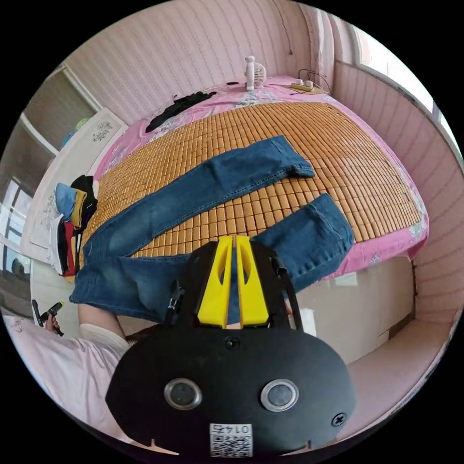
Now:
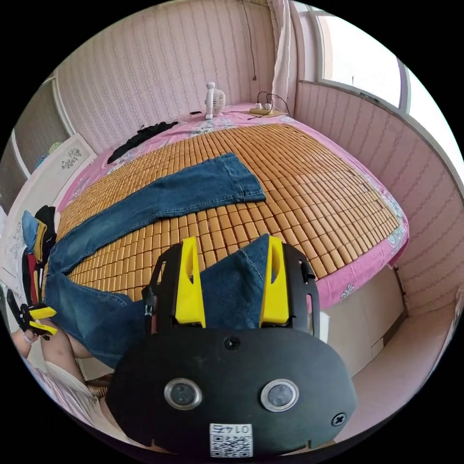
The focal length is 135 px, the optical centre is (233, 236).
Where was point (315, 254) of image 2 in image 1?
[355, 223]
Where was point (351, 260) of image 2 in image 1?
[380, 235]
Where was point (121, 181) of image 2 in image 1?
[171, 147]
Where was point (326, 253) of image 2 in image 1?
[363, 225]
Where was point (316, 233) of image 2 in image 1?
[356, 208]
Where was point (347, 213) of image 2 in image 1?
[380, 197]
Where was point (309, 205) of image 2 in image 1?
[352, 184]
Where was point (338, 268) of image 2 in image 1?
[370, 238]
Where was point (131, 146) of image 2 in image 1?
[169, 115]
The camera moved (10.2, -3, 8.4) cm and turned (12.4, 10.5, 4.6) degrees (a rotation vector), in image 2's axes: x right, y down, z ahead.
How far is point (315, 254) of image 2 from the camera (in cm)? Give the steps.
Same point in image 1: (355, 223)
Lens distortion: too large to triangulate
Estimated depth ≈ 25.8 cm
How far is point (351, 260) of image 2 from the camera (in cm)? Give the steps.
Same point in image 1: (380, 235)
Lens distortion: too large to triangulate
Estimated depth ≈ 23.8 cm
